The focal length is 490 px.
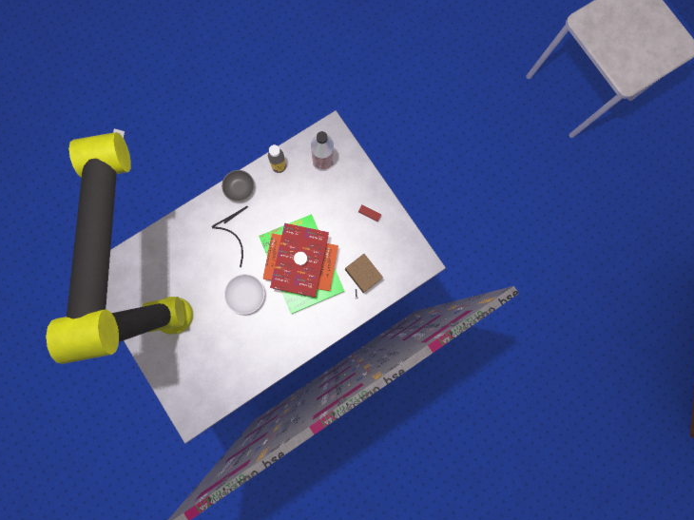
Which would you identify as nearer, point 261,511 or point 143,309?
point 143,309

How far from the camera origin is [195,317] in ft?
4.599

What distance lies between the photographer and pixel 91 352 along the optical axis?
829 mm

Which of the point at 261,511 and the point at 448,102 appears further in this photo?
the point at 448,102

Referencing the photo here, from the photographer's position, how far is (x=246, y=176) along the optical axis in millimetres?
1454

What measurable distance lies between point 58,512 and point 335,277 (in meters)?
1.844

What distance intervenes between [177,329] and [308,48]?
5.845 ft

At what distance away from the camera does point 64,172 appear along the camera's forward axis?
240.4cm

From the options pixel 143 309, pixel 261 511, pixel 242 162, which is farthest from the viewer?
pixel 242 162

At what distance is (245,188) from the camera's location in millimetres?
1459

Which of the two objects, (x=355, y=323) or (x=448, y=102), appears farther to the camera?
(x=448, y=102)

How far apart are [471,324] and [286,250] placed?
1.809 feet

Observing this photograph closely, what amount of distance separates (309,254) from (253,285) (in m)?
0.197

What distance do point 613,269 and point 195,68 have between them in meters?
2.343

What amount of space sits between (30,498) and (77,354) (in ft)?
6.241

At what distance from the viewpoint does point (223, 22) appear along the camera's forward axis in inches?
100.53

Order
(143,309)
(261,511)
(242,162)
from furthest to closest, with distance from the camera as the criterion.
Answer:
(242,162), (261,511), (143,309)

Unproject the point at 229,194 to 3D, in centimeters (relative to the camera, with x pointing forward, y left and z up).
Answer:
(144.9, 35.1, 19.6)

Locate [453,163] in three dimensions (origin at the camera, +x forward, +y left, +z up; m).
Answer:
(2.483, -0.536, 0.486)

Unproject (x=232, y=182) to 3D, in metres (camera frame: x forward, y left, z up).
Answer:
(1.460, 0.345, 0.234)

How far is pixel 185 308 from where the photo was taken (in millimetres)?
1370

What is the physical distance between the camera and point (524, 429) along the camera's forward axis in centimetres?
230.3

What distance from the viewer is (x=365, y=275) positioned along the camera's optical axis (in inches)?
54.63
